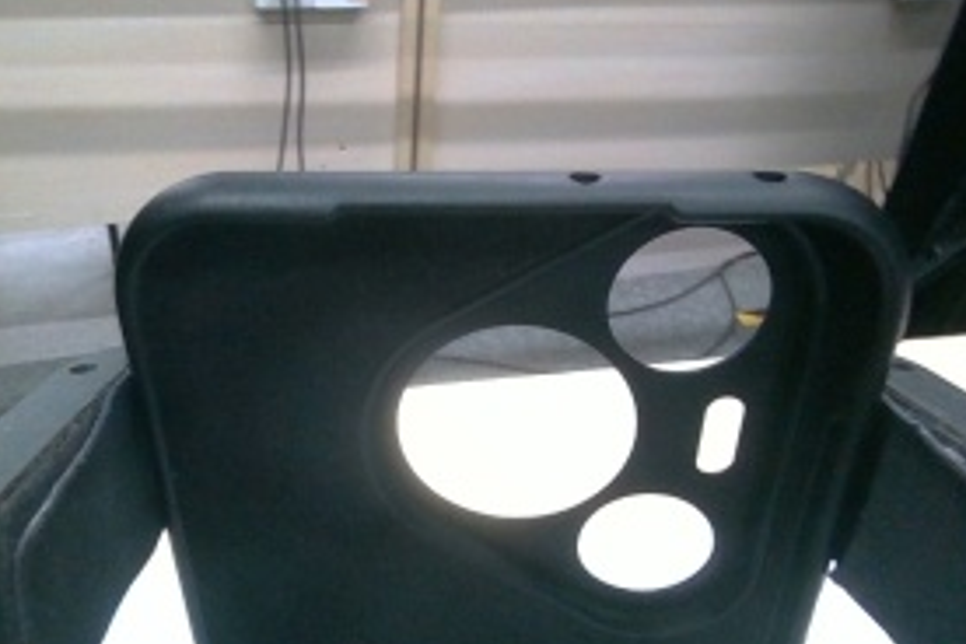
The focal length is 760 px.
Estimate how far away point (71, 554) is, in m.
0.07
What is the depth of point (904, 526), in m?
0.08
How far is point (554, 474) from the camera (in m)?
0.29
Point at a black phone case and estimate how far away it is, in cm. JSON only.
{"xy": [411, 624], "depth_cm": 9.1}
